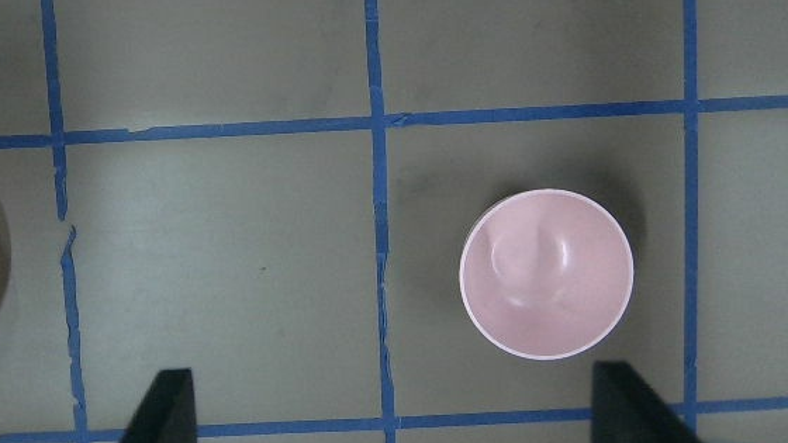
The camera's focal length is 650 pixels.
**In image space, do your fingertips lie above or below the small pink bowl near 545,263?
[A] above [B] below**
[B]

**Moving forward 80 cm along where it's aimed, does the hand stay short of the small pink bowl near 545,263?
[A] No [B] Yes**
[A]

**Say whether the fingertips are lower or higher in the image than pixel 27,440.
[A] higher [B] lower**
[A]

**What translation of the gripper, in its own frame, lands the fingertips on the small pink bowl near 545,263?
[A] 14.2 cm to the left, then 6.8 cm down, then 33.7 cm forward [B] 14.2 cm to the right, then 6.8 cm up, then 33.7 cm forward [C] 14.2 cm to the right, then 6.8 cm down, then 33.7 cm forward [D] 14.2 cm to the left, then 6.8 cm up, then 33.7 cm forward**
[C]

